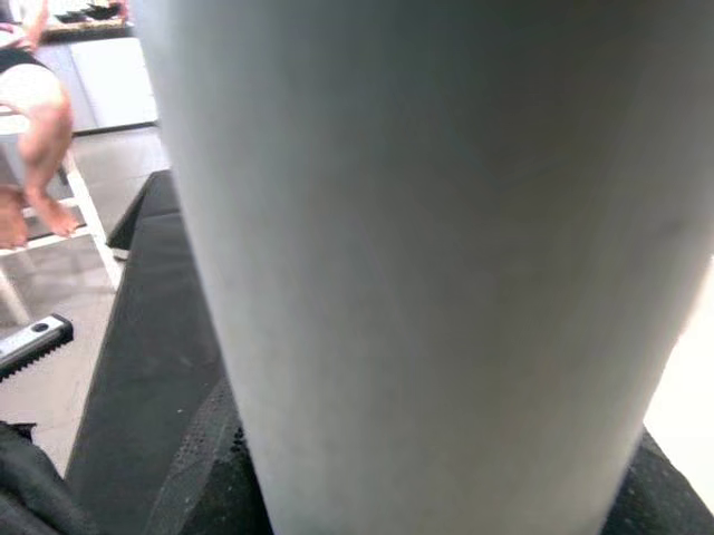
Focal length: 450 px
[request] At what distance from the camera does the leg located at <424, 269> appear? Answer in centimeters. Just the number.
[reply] 4.8
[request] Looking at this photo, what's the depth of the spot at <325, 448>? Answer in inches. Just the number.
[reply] 2.4
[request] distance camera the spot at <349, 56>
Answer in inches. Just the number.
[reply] 1.7
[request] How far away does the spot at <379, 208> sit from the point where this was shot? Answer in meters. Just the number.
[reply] 0.047
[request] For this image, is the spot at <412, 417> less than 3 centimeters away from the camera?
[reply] no
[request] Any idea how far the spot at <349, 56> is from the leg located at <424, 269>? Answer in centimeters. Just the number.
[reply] 2.2
